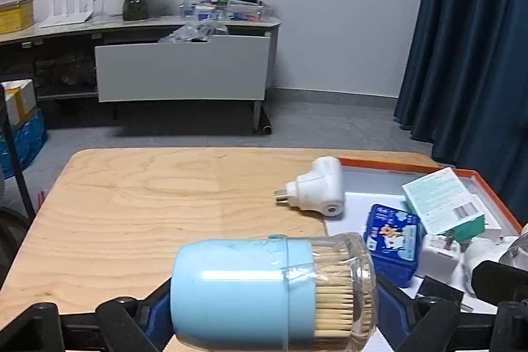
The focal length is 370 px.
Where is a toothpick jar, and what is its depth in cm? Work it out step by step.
Pixel: (273, 297)
Opposite edges: (170, 294), (376, 294)
Span in the image = 376 - 170 = 206 px
Real span ≈ 6.3 cm
Distance from the camera = focal length · real span / span in the image = 370 · 6.3 / 206 = 11.3 cm
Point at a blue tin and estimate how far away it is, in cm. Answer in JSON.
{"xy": [394, 240], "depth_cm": 32.9}
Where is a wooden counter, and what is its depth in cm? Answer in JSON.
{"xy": [142, 205], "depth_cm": 38.5}
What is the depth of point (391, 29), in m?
1.57
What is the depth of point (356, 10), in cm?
149.9
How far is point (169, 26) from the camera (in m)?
1.10
